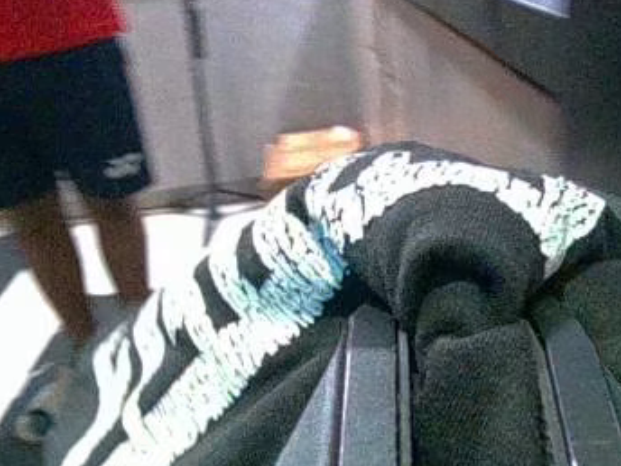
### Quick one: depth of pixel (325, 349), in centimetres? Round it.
12 centimetres

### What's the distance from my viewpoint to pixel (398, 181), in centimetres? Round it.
11 centimetres

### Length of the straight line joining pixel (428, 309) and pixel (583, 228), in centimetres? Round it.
3 centimetres

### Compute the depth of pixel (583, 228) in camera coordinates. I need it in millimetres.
104 millimetres

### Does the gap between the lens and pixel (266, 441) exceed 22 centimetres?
nope

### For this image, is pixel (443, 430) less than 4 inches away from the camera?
yep

